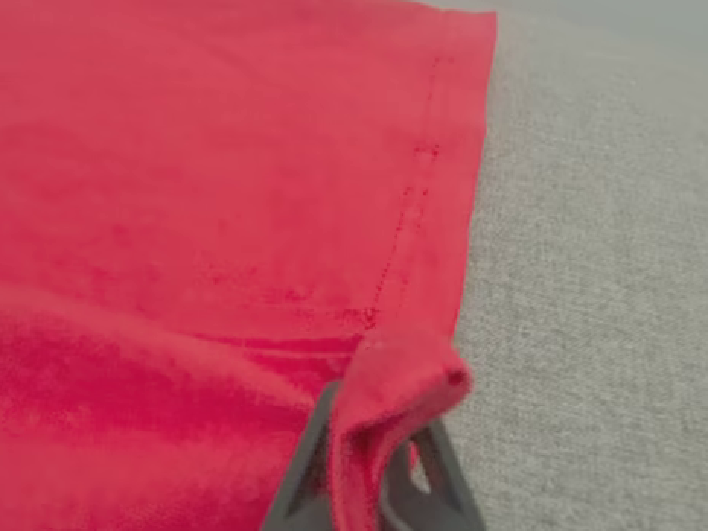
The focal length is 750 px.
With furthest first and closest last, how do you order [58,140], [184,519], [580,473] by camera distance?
[58,140] → [580,473] → [184,519]

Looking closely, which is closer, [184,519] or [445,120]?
[184,519]

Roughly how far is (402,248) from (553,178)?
0.204ft

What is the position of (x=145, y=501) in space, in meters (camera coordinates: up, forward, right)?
(-0.035, 0.108, -0.031)

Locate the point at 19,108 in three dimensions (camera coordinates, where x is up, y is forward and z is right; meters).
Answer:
(0.037, 0.182, -0.080)

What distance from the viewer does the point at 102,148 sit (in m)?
0.177

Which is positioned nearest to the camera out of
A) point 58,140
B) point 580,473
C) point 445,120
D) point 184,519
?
point 184,519

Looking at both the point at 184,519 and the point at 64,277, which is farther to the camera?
the point at 64,277

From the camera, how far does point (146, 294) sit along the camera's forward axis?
0.474 feet

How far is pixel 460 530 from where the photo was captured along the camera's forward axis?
0.074m

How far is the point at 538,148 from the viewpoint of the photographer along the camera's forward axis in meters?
0.219

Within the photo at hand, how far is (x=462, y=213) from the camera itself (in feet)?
0.592

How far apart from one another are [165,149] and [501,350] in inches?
3.61

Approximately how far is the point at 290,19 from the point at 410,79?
0.044 meters

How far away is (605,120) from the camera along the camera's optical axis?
24.1cm

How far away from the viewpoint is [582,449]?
5.49 inches

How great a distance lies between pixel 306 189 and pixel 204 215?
26 mm

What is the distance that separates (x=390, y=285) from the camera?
158 mm

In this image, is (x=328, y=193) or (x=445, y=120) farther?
(x=445, y=120)

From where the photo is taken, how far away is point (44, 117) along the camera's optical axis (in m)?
0.182

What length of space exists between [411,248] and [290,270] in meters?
0.029

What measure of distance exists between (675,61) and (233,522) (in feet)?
0.863

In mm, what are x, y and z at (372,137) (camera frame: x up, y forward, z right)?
(33, 199, 5)
